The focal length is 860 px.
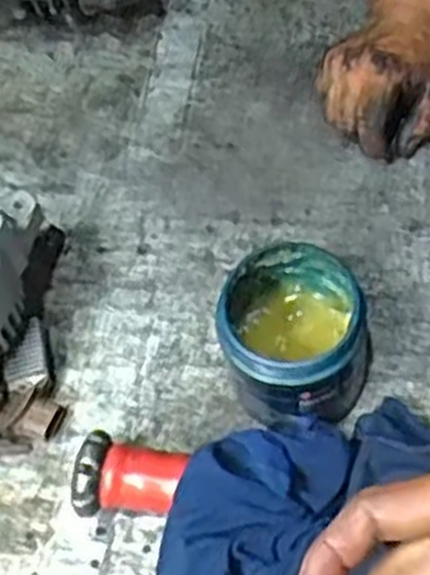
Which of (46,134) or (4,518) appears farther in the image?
(46,134)

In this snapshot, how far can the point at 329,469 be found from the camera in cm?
54.0

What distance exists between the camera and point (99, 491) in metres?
0.560

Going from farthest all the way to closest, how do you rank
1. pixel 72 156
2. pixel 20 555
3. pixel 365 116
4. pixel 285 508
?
pixel 72 156 → pixel 365 116 → pixel 20 555 → pixel 285 508

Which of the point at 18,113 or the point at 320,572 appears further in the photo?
the point at 18,113

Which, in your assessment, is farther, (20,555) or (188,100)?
(188,100)

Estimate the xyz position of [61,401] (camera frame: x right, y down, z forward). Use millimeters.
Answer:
(-106, 77, 630)

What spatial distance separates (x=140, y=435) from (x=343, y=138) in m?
0.286

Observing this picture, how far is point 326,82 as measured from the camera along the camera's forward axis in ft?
2.297

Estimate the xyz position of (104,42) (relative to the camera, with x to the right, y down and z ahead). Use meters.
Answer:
(-0.106, -0.235, 0.812)

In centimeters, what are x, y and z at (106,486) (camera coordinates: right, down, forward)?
(-6.5, 12.0, 56.1)

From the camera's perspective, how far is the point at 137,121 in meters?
0.754

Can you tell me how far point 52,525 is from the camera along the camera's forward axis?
0.590m

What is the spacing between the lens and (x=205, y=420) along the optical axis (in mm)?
608

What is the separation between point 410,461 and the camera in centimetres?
53.5

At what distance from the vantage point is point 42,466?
60.9 cm

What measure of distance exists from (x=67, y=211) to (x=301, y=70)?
241 mm

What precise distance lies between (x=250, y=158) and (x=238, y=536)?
12.70 inches

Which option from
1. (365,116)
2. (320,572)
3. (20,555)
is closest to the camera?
(320,572)

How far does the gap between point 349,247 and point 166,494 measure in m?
0.230

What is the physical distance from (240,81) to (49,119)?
17.2 cm

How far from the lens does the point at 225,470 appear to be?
1.719ft

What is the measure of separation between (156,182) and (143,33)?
0.608 ft
